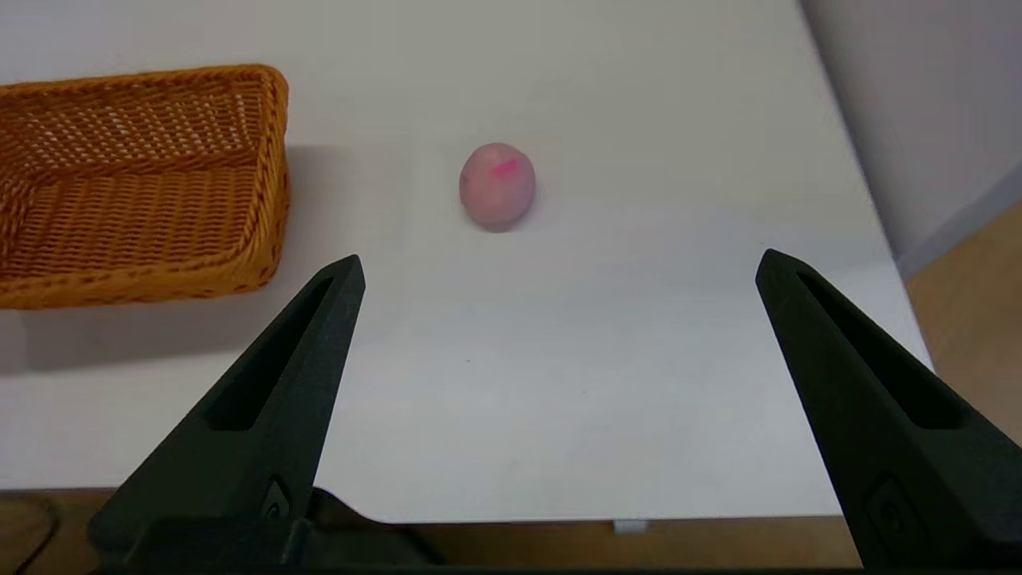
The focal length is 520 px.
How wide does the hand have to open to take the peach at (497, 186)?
7.4 centimeters or so.
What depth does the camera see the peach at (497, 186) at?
Roughly 43.8 centimeters.
